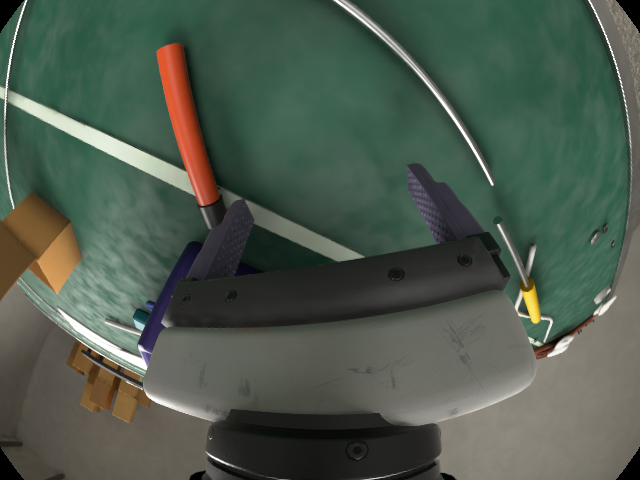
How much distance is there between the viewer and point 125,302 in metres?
0.344

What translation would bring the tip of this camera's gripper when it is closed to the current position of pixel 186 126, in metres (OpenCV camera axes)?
(-0.098, -0.049, -0.020)

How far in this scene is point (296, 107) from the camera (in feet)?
0.465

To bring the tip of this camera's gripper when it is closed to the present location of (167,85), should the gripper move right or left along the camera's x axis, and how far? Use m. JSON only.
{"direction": "left", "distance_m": 0.107}

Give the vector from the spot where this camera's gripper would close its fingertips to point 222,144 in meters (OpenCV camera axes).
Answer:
(-0.080, -0.044, 0.009)

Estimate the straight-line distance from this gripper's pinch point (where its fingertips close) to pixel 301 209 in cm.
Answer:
5.3

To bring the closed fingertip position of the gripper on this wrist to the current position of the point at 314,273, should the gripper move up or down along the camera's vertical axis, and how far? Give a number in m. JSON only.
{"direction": "down", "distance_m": 0.041}

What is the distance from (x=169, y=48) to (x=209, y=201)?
0.409ft

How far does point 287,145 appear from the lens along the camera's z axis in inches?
6.34

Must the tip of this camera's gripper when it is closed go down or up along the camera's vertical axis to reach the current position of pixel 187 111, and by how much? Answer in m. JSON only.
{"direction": "up", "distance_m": 0.058}

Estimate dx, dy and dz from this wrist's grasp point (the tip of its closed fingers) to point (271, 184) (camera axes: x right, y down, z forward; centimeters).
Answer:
(-4.3, -1.4, 3.4)

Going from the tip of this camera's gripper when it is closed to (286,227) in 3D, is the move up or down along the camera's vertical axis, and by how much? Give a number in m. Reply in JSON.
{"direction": "down", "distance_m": 0.020}

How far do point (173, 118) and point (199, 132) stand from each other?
0.024 m

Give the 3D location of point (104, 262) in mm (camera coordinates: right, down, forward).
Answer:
(-361, 38, 263)

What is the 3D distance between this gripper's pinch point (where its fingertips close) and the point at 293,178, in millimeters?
43

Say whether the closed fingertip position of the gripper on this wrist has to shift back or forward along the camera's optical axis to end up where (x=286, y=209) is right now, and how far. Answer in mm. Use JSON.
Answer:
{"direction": "forward", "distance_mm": 50}

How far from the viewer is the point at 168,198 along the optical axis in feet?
0.623

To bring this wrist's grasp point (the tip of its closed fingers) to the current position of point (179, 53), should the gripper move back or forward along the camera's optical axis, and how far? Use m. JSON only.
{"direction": "back", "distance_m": 0.052}

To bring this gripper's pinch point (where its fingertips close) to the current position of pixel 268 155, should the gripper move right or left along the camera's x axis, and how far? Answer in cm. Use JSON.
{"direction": "left", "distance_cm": 4.3}

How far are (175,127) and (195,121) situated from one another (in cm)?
1.5
